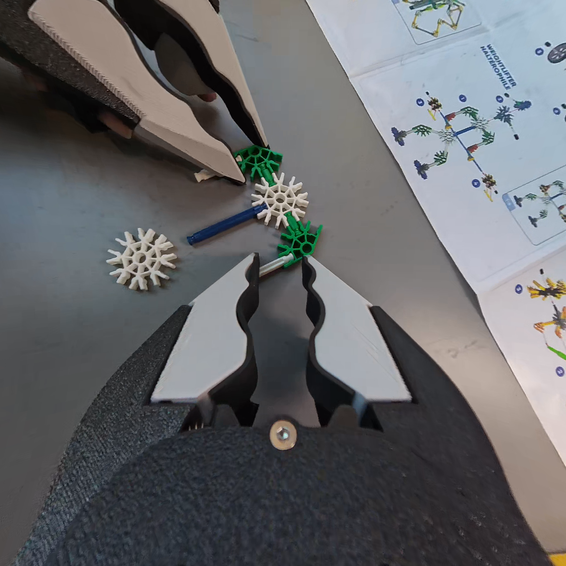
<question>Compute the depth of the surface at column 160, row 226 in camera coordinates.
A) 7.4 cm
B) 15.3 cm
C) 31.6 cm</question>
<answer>B)</answer>
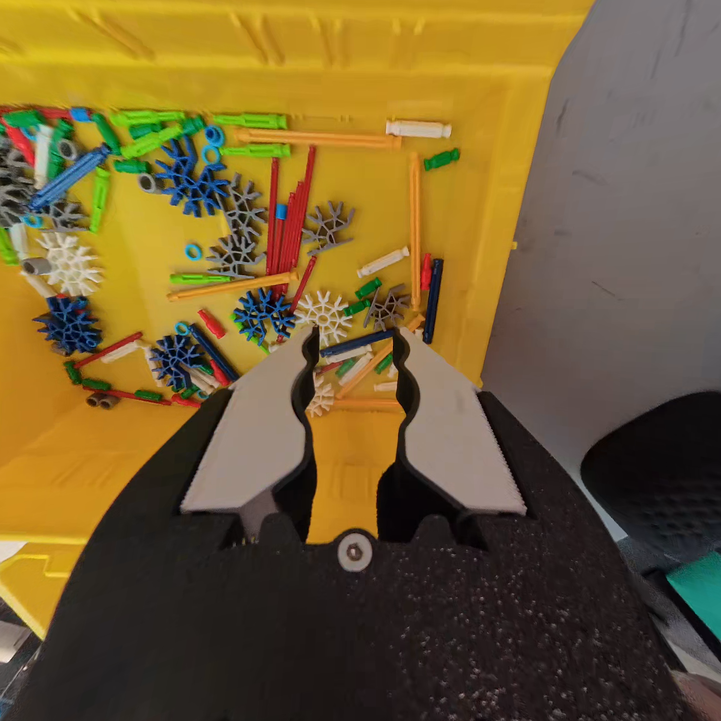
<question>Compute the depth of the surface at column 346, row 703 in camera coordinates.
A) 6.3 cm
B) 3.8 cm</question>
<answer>B)</answer>
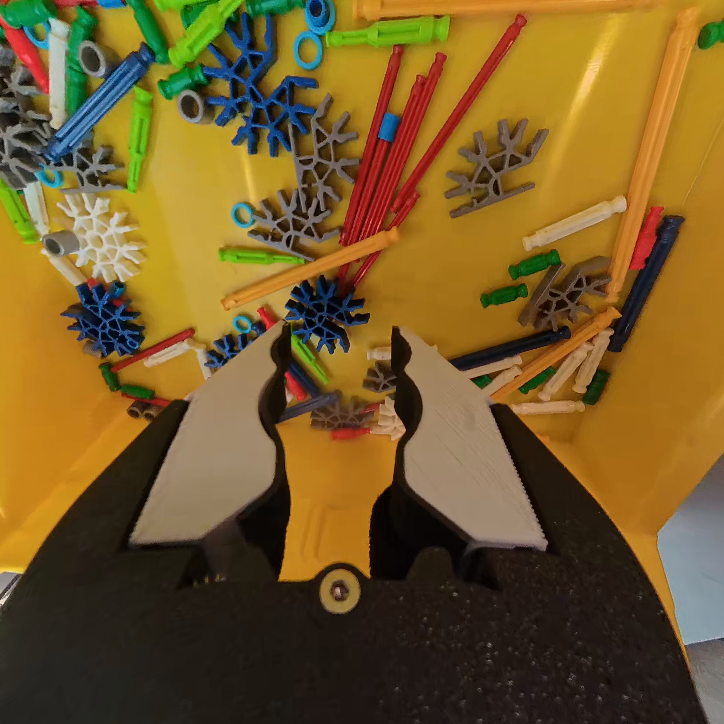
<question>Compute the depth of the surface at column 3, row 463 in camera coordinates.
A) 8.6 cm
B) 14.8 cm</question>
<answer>B)</answer>
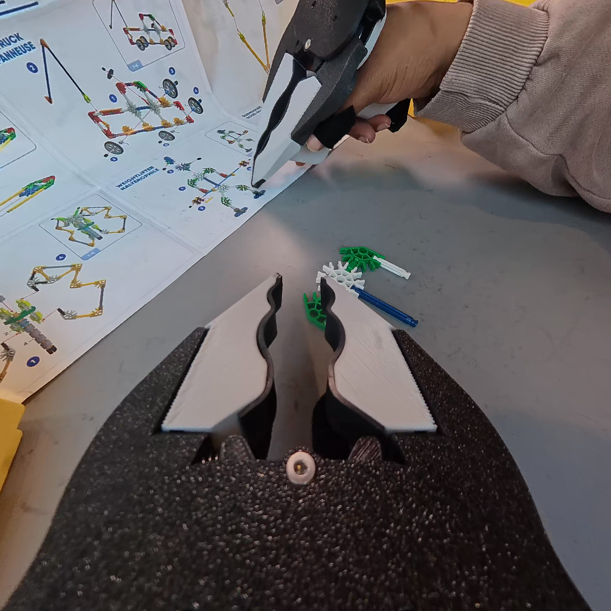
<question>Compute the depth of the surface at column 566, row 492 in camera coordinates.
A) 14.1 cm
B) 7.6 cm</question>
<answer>A)</answer>
